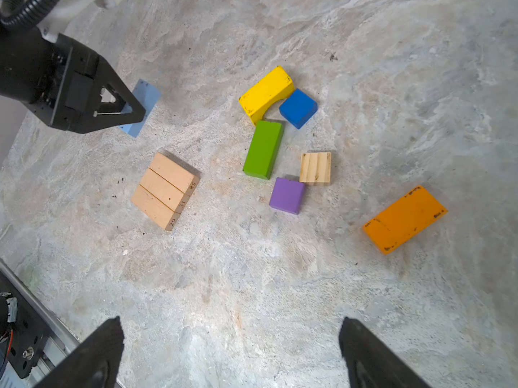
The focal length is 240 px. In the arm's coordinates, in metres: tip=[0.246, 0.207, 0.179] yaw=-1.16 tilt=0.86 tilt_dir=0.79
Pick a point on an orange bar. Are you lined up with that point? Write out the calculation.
Orange bar: pixel (404, 217)
Going straight down, the gripper lands at: (295, 300)
Offset right in the picture ~ 0.100 m
Offset up in the picture ~ 0.064 m
Picture right, in the arm's axes = (cos(yaw), sin(yaw)) = (cos(-1.16), sin(-1.16)) = (0.399, -0.917)
Picture up, in the arm's axes = (-sin(yaw), cos(yaw)) = (0.917, 0.399)
Move = offset right * picture right + offset up * picture up = 0.100 * (0.399, -0.917) + 0.064 * (0.917, 0.399) = (0.099, -0.066) m
Target = tip + move = (0.246, 0.207) + (0.099, -0.066) = (0.345, 0.141) m
Length of the move = sqrt(0.099**2 + (-0.066)**2) = 0.119 m
Lined up (within 0.02 m)? 0.119 >= 0.02, so no
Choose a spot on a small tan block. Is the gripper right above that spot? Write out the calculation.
Small tan block: pixel (315, 167)
Going straight down, the gripper lands at: (295, 300)
Offset right in the picture ~ 0.034 m
Offset up in the picture ~ 0.119 m
Picture right, in the arm's axes = (cos(yaw), sin(yaw)) = (cos(-1.16), sin(-1.16)) = (0.399, -0.917)
Picture up, in the arm's axes = (-sin(yaw), cos(yaw)) = (0.917, 0.399)
Move = offset right * picture right + offset up * picture up = 0.034 * (0.399, -0.917) + 0.119 * (0.917, 0.399) = (0.123, 0.016) m
Target = tip + move = (0.246, 0.207) + (0.123, 0.016) = (0.369, 0.223) m
Length of the move = sqrt(0.123**2 + 0.016**2) = 0.124 m
Lined up (within 0.02 m)? 0.124 >= 0.02, so no
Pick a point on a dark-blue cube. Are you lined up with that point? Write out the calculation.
Dark-blue cube: pixel (297, 107)
Going straight down, the gripper lands at: (295, 300)
Offset right in the picture ~ 0.023 m
Offset up in the picture ~ 0.186 m
Picture right, in the arm's axes = (cos(yaw), sin(yaw)) = (cos(-1.16), sin(-1.16)) = (0.399, -0.917)
Picture up, in the arm's axes = (-sin(yaw), cos(yaw)) = (0.917, 0.399)
Move = offset right * picture right + offset up * picture up = 0.023 * (0.399, -0.917) + 0.186 * (0.917, 0.399) = (0.180, 0.053) m
Target = tip + move = (0.246, 0.207) + (0.180, 0.053) = (0.426, 0.260) m
Length of the move = sqrt(0.180**2 + 0.053**2) = 0.188 m
Lined up (within 0.02 m)? 0.188 >= 0.02, so no
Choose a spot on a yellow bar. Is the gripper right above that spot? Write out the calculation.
Yellow bar: pixel (265, 92)
Going straight down, the gripper lands at: (295, 300)
Offset right in the picture ~ -0.009 m
Offset up in the picture ~ 0.206 m
Picture right, in the arm's axes = (cos(yaw), sin(yaw)) = (cos(-1.16), sin(-1.16)) = (0.399, -0.917)
Picture up, in the arm's axes = (-sin(yaw), cos(yaw)) = (0.917, 0.399)
Move = offset right * picture right + offset up * picture up = -0.009 * (0.399, -0.917) + 0.206 * (0.917, 0.399) = (0.185, 0.090) m
Target = tip + move = (0.246, 0.207) + (0.185, 0.090) = (0.431, 0.297) m
Length of the move = sqrt(0.185**2 + 0.090**2) = 0.206 m
Lined up (within 0.02 m)? 0.206 >= 0.02, so no
